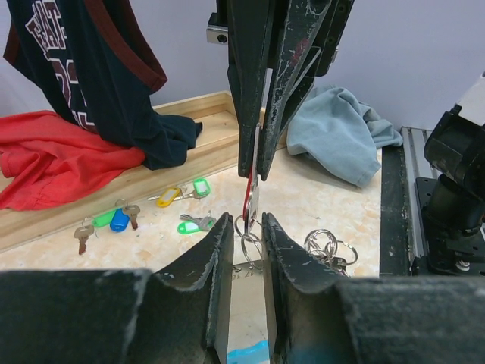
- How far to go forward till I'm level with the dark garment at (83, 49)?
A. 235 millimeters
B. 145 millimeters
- A
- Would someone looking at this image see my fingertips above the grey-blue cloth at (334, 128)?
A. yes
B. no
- B
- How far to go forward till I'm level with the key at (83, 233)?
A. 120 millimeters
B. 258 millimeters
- A
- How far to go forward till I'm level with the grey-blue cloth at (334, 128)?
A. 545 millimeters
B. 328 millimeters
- B
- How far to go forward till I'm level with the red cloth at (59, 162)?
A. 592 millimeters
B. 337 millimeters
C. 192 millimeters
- C
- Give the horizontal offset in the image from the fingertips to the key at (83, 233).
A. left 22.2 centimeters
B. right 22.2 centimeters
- A
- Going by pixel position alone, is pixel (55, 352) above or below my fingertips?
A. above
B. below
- B
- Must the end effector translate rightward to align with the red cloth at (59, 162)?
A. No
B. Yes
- A
